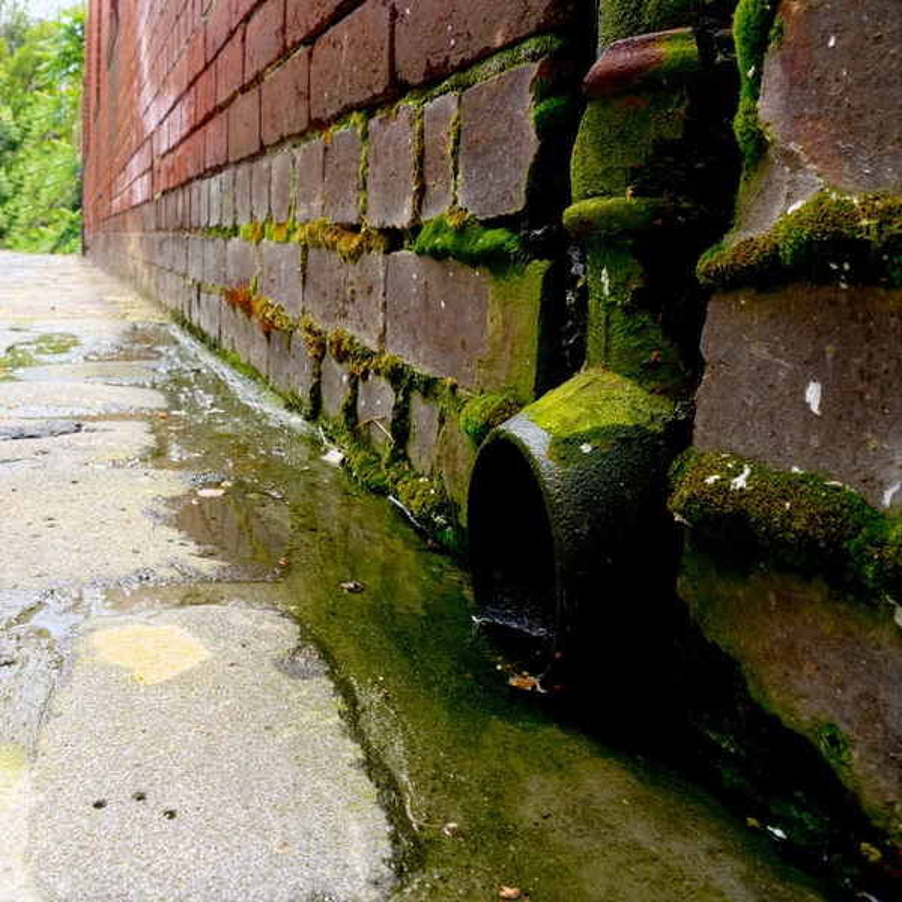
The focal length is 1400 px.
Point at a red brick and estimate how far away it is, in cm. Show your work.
Location: (286, 99)
Edges: (274, 143), (304, 48)
Size in pixels = sqrt((304 - 274)**2 + (143 - 48)**2) = 100 px
Physical size ~ 8.6 cm
Depth = focal length * physical size / size in pixels = 1400 * 8.6 / 100 = 120.4 cm
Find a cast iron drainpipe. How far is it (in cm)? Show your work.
Location: (590, 426)
Edges: (549, 665), (648, 38)
Size in pixels = sqrt((648 - 549)**2 + (665 - 38)**2) = 635 px
Physical size ~ 27.0 cm
Depth = focal length * physical size / size in pixels = 1400 * 27.0 / 635 = 59.5 cm
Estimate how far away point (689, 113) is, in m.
0.589
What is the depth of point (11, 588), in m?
0.695
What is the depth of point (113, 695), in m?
0.595
